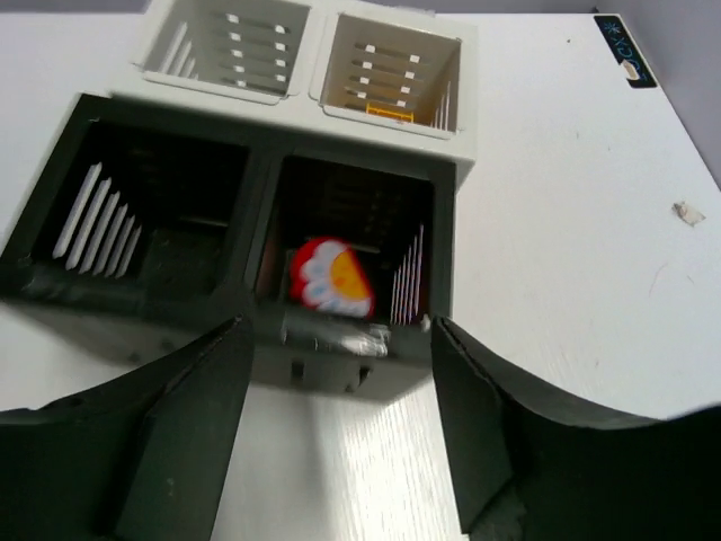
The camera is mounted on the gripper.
Give the depth of point column 260, row 466 relative to the camera. Measure in inches.
10.9 in
Is point column 682, row 98 farther from the camera than point column 167, row 482, or is it the other way around?
point column 682, row 98
how far away is point column 224, row 438 from the camera in this shot
Measure in inches.
4.7 in
